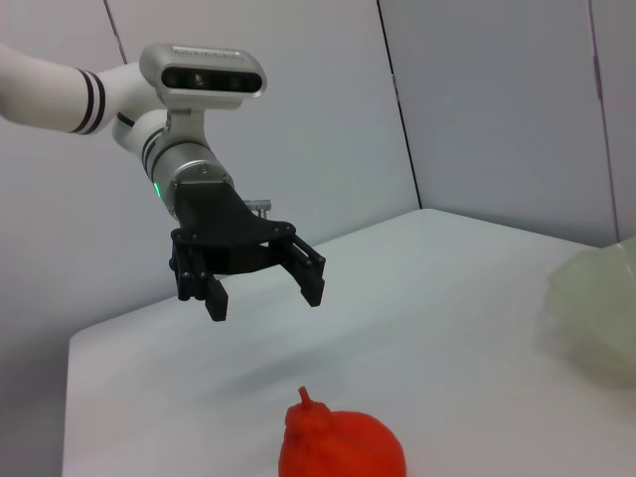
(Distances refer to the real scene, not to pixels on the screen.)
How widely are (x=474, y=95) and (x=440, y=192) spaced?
20.3 centimetres

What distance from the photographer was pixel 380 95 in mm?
996

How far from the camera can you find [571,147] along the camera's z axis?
2.333 ft

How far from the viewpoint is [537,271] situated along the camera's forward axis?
2.216 ft

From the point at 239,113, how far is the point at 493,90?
14.53 inches

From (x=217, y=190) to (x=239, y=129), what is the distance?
1.508 ft

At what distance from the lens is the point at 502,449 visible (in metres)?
0.412

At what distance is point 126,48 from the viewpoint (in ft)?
2.742

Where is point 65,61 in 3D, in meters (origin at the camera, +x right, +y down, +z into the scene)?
(-0.346, -0.239, 0.812)

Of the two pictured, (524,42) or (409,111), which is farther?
(409,111)

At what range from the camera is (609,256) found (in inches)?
21.08

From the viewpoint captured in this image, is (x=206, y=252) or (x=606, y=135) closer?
(x=206, y=252)

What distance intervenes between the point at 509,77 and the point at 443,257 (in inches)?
9.55

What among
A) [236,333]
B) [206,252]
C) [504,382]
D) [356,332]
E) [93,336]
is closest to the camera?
[206,252]

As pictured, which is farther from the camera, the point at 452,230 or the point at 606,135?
the point at 452,230

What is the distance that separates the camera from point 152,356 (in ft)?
2.341

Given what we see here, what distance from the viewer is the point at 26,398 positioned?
2.883ft

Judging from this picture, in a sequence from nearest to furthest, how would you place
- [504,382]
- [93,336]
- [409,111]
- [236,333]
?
[504,382]
[236,333]
[93,336]
[409,111]

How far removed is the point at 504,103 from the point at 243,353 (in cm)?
46.0

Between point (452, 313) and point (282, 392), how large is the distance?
0.195 m

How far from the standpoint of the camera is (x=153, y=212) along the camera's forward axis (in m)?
0.896

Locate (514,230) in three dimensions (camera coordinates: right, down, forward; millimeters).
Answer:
(259, -14, 824)

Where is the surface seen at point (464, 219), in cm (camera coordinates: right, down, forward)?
(21.5, -3.2, 92.6)
